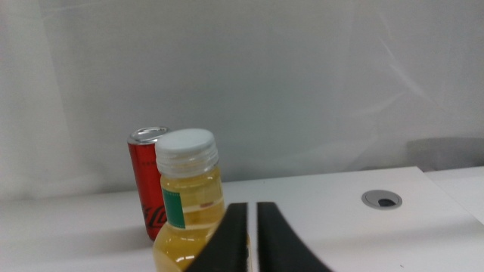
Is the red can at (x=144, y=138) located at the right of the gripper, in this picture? no
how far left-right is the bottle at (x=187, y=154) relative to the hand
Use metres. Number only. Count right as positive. -0.040
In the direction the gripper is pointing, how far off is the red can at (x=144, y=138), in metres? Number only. 0.292
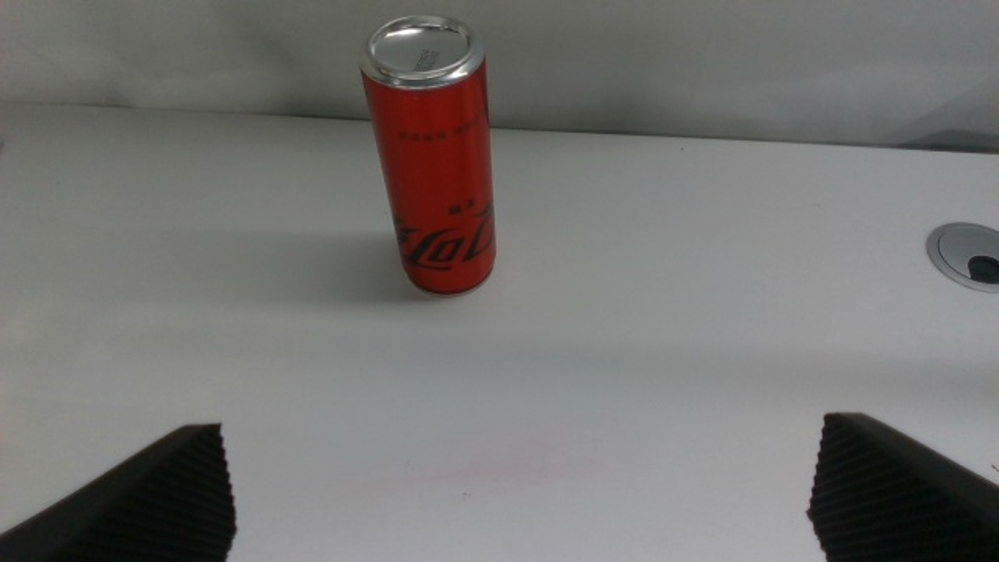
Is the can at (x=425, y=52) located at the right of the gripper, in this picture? no
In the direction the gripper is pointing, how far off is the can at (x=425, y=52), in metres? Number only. 0.236
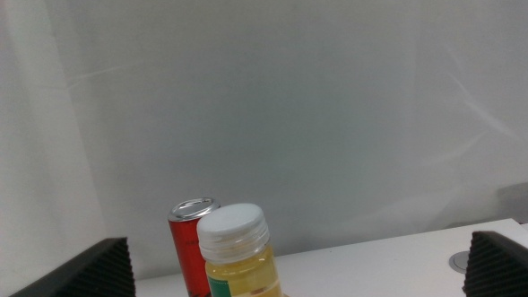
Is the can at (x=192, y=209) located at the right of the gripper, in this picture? no
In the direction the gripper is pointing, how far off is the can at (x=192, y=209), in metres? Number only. 0.293
